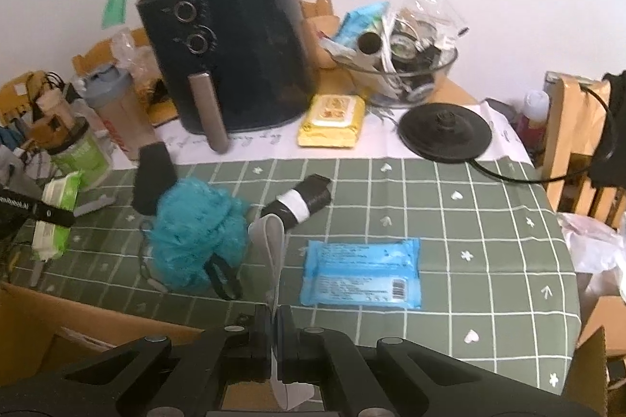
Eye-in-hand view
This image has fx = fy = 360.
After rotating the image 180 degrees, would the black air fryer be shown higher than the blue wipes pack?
no

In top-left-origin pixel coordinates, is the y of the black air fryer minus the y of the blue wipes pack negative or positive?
negative

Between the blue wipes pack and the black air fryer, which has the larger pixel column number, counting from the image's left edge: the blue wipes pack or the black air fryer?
the blue wipes pack

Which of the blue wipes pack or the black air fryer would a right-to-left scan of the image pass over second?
the black air fryer

